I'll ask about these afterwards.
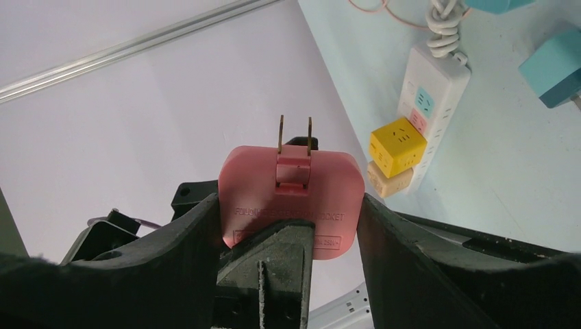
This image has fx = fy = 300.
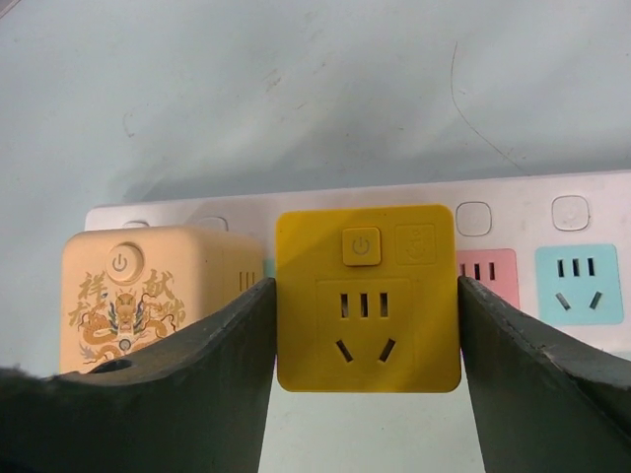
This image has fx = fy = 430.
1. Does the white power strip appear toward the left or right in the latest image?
Right
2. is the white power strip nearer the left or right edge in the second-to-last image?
Right
